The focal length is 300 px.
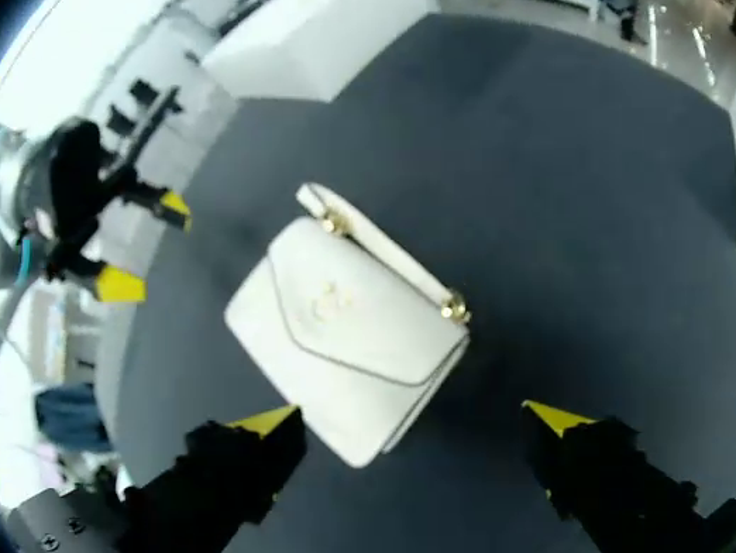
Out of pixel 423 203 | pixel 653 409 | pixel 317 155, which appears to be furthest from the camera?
pixel 317 155

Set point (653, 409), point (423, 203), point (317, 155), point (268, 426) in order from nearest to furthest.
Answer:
point (268, 426), point (653, 409), point (423, 203), point (317, 155)

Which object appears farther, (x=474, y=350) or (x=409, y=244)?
(x=409, y=244)

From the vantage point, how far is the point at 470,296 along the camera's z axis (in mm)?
248

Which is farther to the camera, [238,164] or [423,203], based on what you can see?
[238,164]

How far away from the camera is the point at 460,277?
0.256 metres

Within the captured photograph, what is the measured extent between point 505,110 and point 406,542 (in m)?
0.478

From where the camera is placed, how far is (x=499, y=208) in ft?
0.848

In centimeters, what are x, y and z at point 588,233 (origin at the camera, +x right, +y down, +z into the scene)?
(19.7, -4.3, 21.6)

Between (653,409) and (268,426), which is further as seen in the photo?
(653,409)

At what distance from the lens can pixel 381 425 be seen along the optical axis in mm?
194

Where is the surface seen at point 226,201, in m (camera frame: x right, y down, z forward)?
(-0.237, -0.126, 0.447)

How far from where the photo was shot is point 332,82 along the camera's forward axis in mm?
396

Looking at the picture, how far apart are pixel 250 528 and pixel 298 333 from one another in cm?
31.2

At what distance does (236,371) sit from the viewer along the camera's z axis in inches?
13.38

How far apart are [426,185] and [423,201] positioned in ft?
0.063

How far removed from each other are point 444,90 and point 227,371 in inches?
18.03

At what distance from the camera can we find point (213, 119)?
61.0 centimetres

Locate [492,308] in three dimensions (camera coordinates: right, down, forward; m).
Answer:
(0.105, 0.026, 0.237)

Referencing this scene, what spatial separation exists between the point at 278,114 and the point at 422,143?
0.300 metres

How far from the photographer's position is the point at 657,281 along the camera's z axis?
0.174 meters

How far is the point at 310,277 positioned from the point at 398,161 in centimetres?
16.9

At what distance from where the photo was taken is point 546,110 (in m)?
0.265
